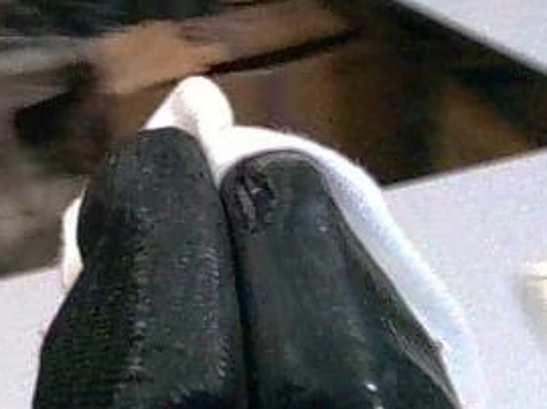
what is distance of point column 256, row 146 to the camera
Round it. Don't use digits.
nine centimetres
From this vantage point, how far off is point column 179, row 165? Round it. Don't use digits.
nine centimetres
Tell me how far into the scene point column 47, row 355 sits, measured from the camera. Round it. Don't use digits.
seven centimetres
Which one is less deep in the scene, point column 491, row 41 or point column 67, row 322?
point column 67, row 322
